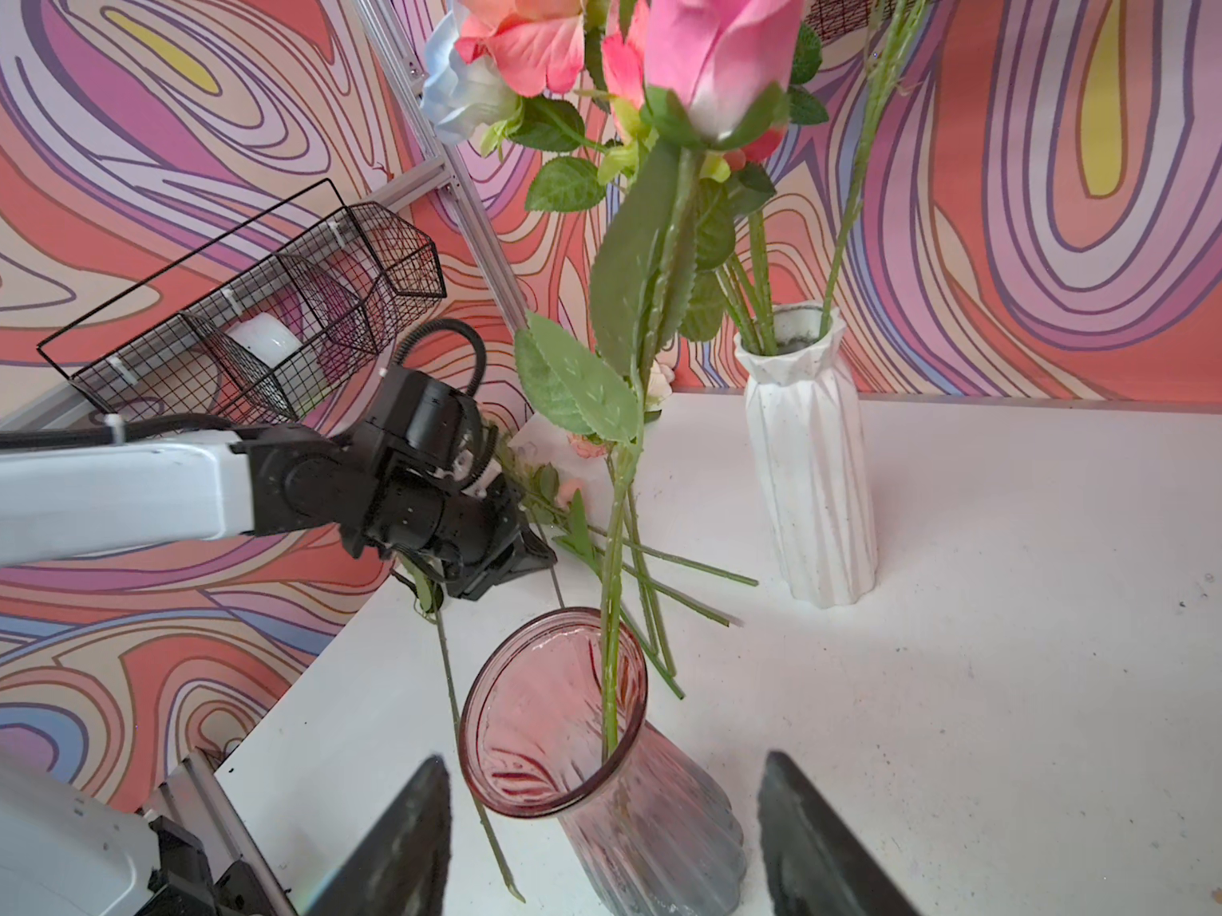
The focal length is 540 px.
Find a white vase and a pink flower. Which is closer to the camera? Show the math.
White vase: pixel (799, 393), depth ≈ 35.3 cm
Pink flower: pixel (719, 45), depth ≈ 12.9 cm
Comparison: 12.9 < 35.3
Closer to the camera: pink flower
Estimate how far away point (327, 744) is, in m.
0.585
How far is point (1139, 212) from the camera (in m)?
0.444
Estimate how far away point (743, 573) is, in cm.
53.1
